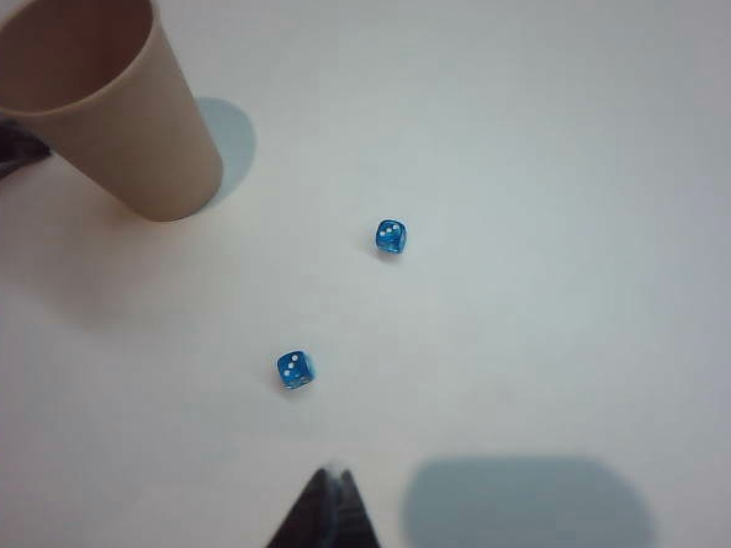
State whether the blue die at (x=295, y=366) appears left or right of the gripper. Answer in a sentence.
With respect to the fingers, the blue die at (x=295, y=366) is located on the left.
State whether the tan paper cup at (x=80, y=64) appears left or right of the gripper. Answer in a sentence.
With respect to the fingers, the tan paper cup at (x=80, y=64) is located on the left.
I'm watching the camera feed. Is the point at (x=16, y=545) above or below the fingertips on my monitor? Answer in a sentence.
The point at (x=16, y=545) appears below the fingertips in the 2D image.
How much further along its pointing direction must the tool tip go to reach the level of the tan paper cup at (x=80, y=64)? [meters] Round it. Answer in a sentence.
In the gripper's forward direction, the gap from the tips to the tan paper cup at (x=80, y=64) measures 0.20 meters.
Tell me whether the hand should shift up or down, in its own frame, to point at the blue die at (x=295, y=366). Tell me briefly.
It's down.
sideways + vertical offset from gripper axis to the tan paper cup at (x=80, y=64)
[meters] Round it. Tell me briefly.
It's 0.14 meters left and 0.02 meters up.
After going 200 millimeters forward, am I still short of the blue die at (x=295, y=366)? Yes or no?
No.
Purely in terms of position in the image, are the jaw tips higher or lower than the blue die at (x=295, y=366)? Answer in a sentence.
In the image, the jaw tips appear lower than the blue die at (x=295, y=366).
